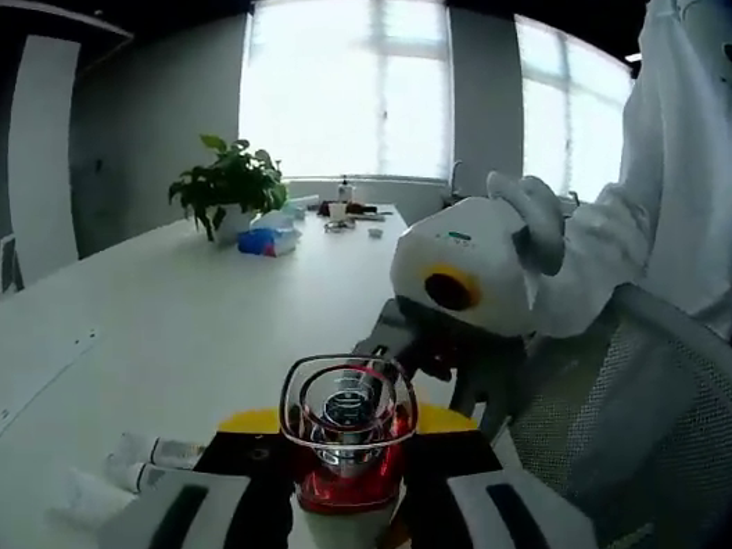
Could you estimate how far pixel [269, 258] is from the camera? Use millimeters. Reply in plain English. Pixel [269, 258] sits 730 millimeters from the camera.
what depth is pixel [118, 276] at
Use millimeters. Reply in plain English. Pixel [118, 276] has a depth from the camera of 565 millimeters.
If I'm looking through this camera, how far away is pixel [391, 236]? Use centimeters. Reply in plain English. Seen from the camera, pixel [391, 236] lies at a depth of 101.6 centimeters.
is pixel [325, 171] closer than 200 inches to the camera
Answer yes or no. yes
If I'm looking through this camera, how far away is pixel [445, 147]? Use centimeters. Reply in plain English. The estimated depth of pixel [445, 147] from the camera is 222.9 centimeters.
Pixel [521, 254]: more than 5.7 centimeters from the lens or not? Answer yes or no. yes
